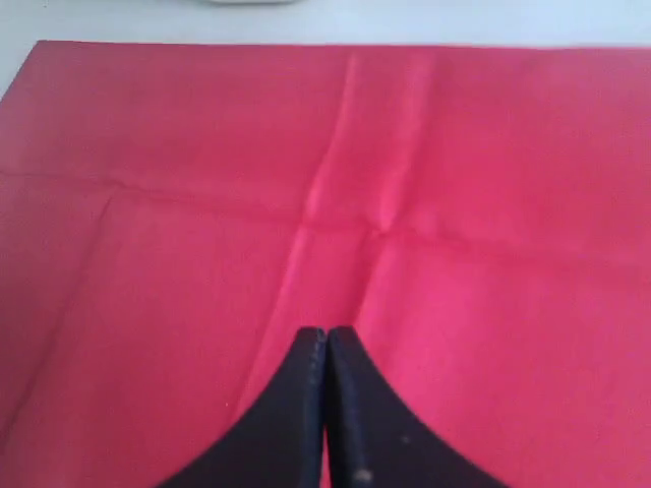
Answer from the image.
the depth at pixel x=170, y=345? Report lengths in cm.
32.6
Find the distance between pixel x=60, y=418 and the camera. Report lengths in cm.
33.4
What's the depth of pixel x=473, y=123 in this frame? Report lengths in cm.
31.4
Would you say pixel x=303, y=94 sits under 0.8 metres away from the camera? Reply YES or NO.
YES
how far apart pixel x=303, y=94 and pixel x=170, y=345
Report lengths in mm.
201
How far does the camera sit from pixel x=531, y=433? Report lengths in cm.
23.6
